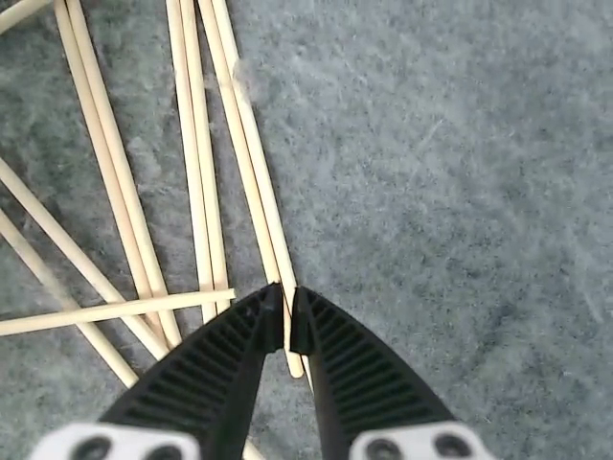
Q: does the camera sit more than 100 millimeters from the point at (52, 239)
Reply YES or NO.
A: YES
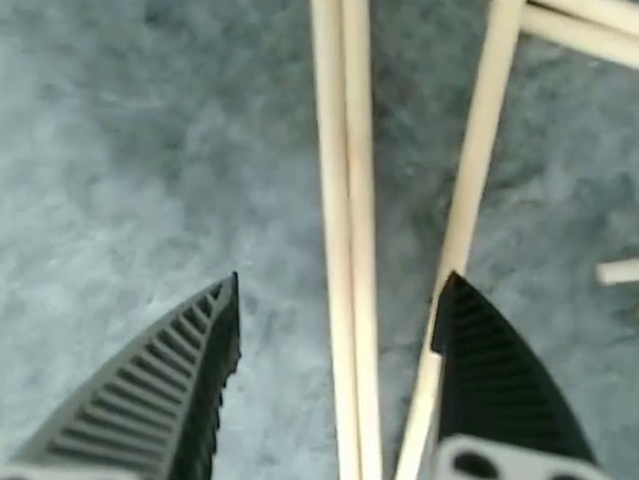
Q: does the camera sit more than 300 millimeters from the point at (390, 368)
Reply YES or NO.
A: NO
